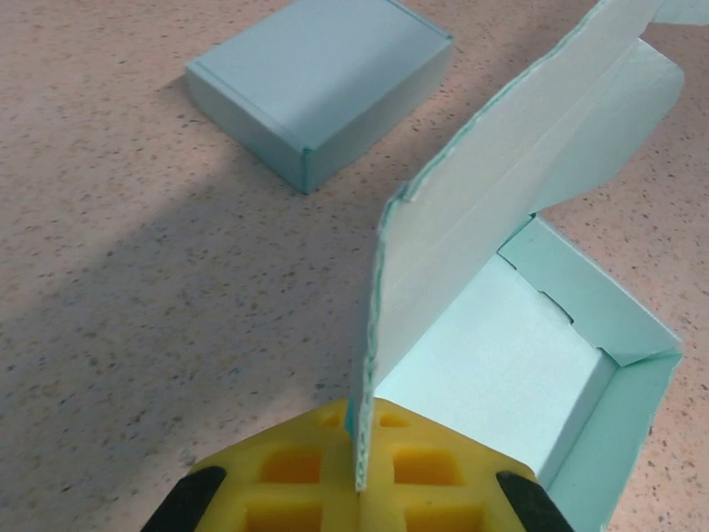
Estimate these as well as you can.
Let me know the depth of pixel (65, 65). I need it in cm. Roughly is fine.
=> 31 cm
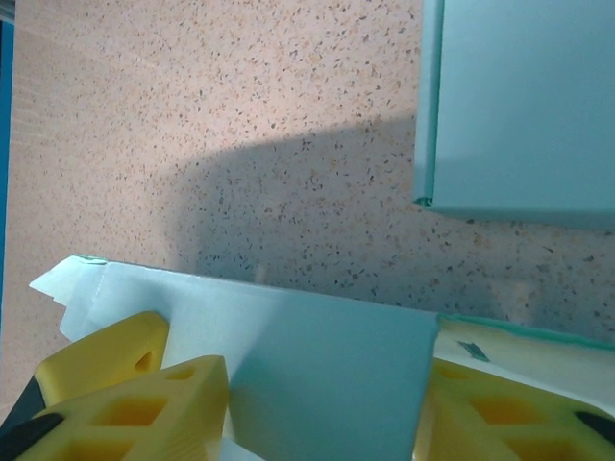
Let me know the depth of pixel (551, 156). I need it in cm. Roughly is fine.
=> 11 cm
